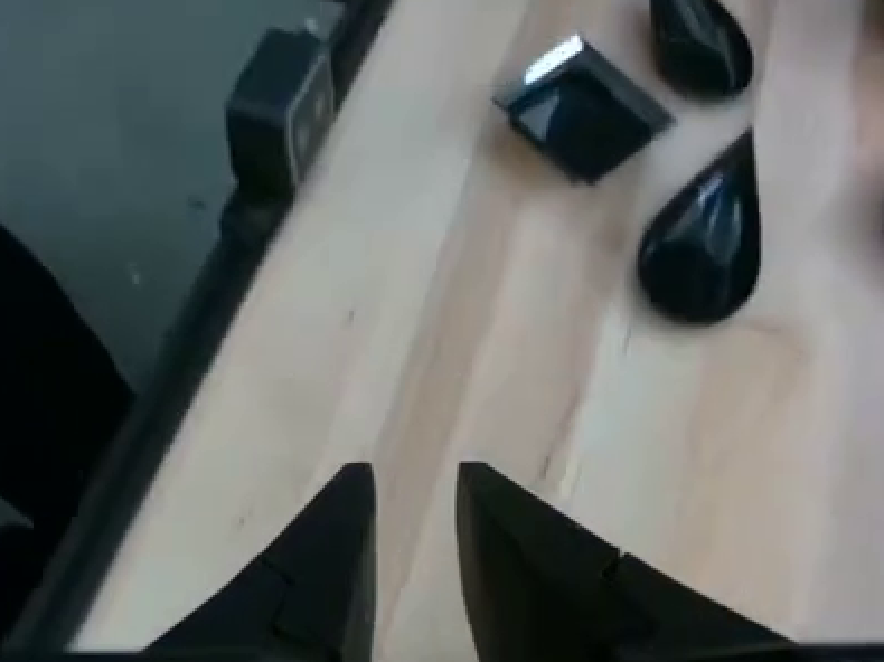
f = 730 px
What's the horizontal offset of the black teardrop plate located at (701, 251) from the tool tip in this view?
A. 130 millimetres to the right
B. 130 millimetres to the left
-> A
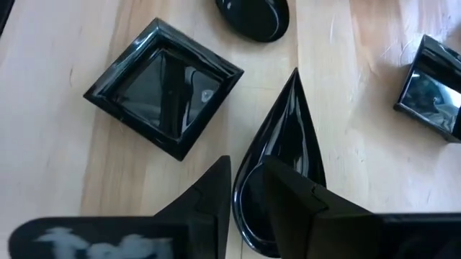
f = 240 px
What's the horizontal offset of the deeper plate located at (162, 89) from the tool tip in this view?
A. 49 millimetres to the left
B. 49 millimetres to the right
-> A
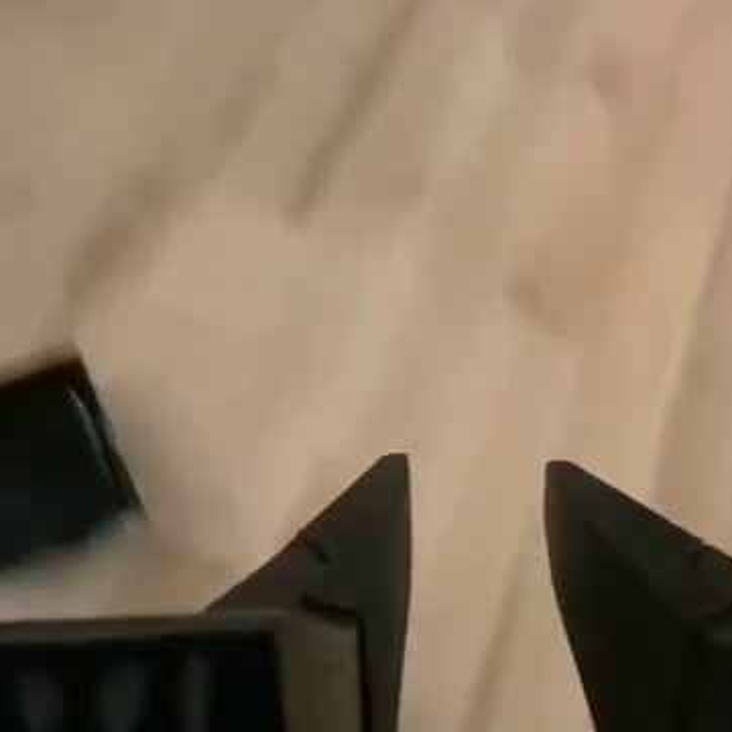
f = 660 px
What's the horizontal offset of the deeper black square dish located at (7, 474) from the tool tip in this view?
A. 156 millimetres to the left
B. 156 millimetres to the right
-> A
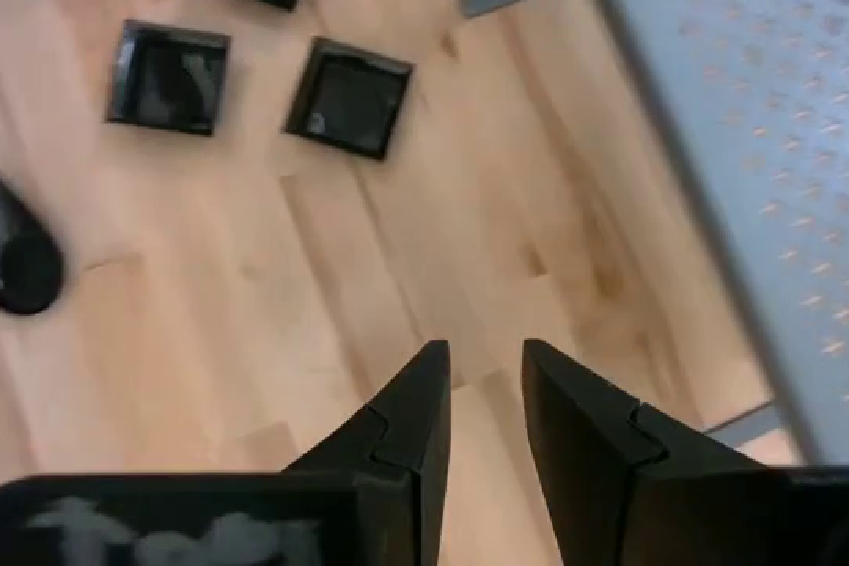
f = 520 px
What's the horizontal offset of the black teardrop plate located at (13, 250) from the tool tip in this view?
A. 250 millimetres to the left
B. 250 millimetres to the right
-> A
